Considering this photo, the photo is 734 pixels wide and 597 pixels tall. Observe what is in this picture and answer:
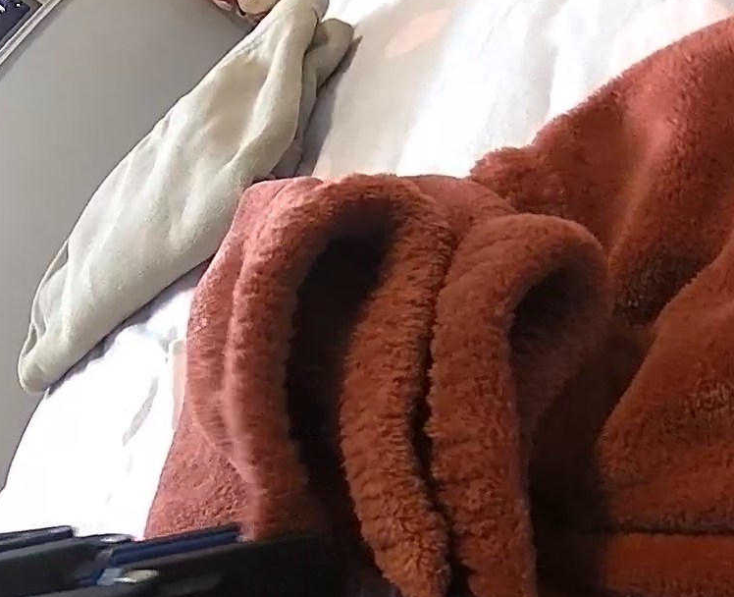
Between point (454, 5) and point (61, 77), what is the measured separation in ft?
5.154

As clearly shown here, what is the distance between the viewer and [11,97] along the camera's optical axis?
5.670 ft

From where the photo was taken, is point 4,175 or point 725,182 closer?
point 725,182

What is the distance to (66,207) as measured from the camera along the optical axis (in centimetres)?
176.9

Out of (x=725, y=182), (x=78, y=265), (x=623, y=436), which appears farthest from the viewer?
(x=78, y=265)

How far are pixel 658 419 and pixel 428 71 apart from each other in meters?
0.432

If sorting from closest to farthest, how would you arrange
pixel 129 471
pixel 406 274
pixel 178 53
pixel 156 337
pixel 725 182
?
pixel 406 274, pixel 725 182, pixel 129 471, pixel 156 337, pixel 178 53

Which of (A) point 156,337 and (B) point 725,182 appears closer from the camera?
(B) point 725,182

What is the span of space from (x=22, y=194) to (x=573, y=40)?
1614mm

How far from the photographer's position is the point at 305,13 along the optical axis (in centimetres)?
69.3

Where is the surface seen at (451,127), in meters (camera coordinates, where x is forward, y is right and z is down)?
(0.456, 0.051, -0.108)

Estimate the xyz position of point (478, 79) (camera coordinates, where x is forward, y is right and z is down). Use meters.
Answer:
(0.474, 0.071, -0.147)

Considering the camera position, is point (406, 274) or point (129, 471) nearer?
point (406, 274)

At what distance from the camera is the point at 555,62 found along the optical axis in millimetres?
414

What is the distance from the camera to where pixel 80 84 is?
73.55 inches

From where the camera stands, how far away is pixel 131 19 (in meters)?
2.012

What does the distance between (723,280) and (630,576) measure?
7.7 cm

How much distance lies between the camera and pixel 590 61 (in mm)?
388

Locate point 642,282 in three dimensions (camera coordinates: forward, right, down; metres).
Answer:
(0.196, 0.075, -0.006)

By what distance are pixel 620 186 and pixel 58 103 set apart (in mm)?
1897

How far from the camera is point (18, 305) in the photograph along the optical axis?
1.631 m

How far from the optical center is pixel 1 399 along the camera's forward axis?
1.547 meters

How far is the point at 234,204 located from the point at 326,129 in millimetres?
118
